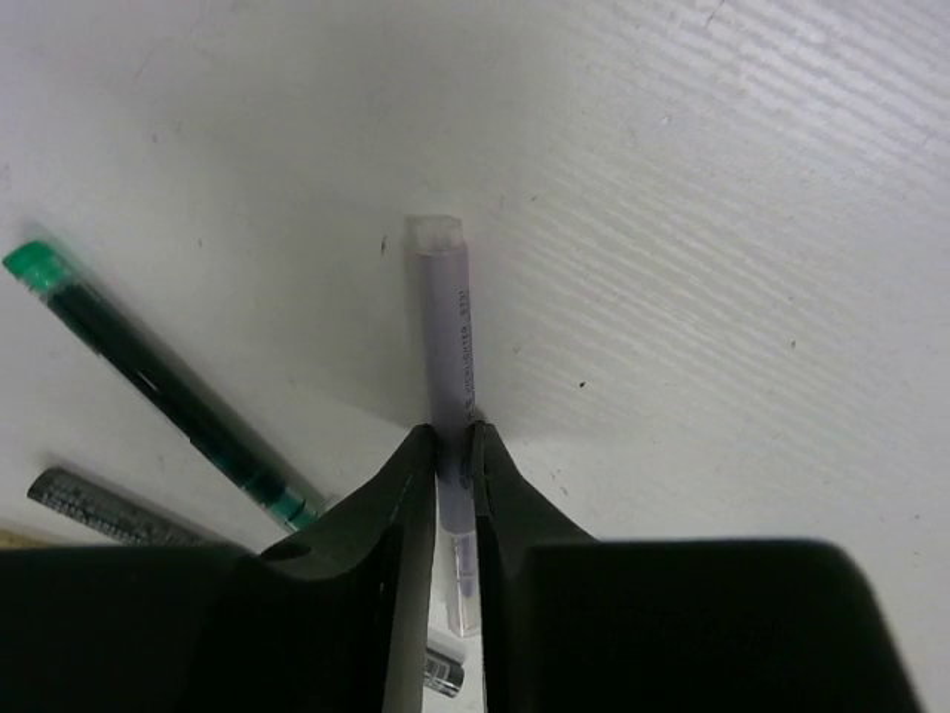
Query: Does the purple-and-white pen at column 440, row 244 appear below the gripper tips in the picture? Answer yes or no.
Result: no
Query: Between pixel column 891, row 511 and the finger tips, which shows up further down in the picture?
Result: pixel column 891, row 511
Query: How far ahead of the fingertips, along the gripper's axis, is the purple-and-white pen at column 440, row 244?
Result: ~22 millimetres
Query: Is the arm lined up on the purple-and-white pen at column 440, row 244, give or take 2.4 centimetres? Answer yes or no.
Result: no
